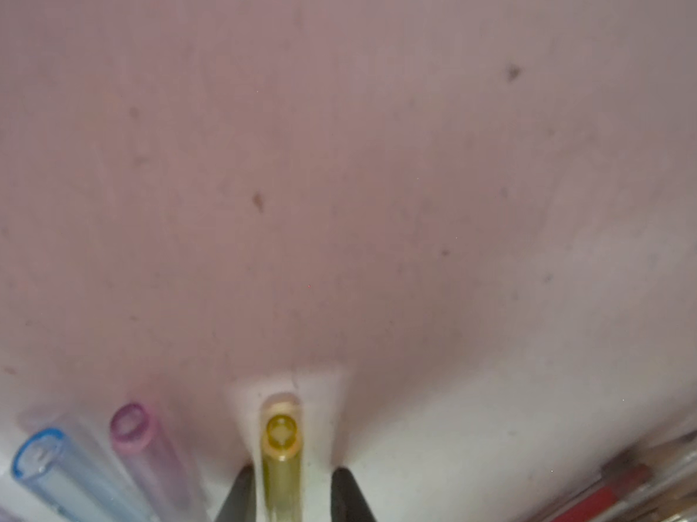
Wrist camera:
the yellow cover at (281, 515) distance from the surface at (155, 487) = 0.030 m
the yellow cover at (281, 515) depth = 0.092 m
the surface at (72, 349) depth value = 0.058 m
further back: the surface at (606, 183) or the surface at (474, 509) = the surface at (474, 509)
